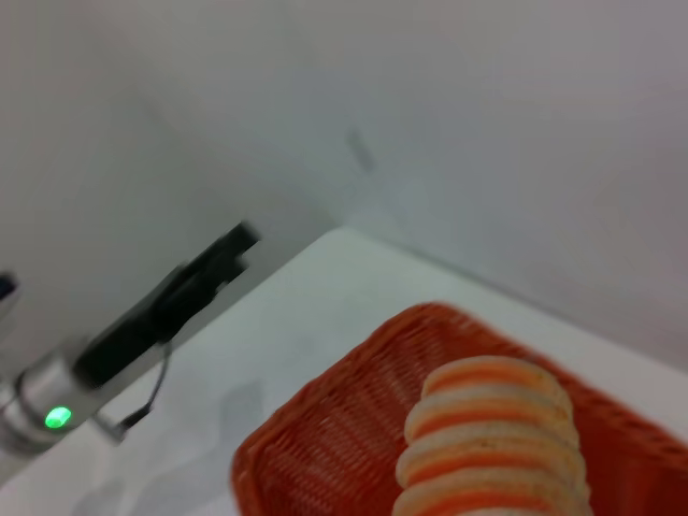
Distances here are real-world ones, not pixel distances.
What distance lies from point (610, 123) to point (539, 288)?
230mm

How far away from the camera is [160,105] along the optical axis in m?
1.03

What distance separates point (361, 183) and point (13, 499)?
0.56m

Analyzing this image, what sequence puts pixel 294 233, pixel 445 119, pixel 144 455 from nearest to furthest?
pixel 445 119
pixel 144 455
pixel 294 233

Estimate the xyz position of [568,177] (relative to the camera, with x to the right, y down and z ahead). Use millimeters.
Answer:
(145, -55, 438)

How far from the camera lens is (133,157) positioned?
3.475ft

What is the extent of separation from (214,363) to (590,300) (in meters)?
0.48

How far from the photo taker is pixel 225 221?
46.71 inches

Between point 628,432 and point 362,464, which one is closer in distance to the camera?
point 628,432

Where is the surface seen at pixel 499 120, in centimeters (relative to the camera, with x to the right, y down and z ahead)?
(10.1, -9.5, 44.7)

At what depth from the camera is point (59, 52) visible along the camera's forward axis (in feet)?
3.12

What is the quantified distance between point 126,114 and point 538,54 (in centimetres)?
80.4

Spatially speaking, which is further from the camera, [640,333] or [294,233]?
[294,233]

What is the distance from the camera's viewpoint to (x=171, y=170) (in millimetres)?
1099

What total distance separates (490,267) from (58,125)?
71.1 cm

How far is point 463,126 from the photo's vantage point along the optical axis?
1.578ft

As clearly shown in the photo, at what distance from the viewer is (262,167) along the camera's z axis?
2.928 feet

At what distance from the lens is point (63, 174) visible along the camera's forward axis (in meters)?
1.01

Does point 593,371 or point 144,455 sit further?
point 144,455

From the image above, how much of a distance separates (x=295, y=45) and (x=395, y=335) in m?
0.28

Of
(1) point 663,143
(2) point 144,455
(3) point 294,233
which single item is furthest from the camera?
(3) point 294,233

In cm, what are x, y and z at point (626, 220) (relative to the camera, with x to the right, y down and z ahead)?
(17.9, -2.5, 42.6)

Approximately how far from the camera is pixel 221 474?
0.65 meters
